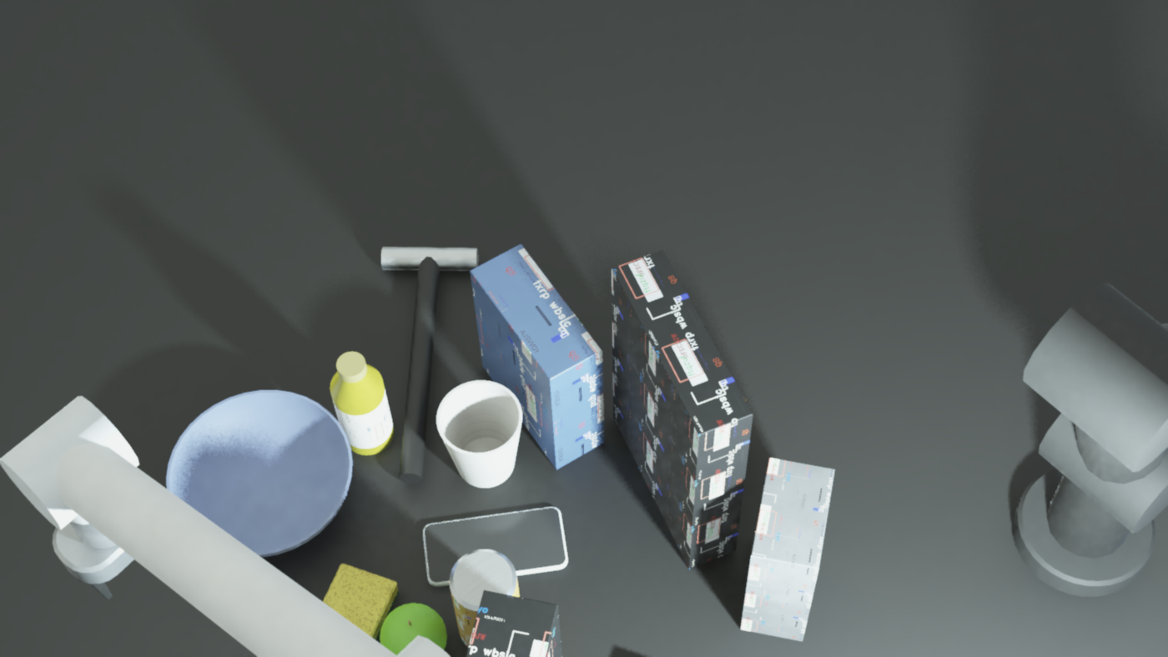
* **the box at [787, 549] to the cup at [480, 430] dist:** 41 cm
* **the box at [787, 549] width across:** 6 cm
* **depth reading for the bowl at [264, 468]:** 192 cm
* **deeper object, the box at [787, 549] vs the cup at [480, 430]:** the cup
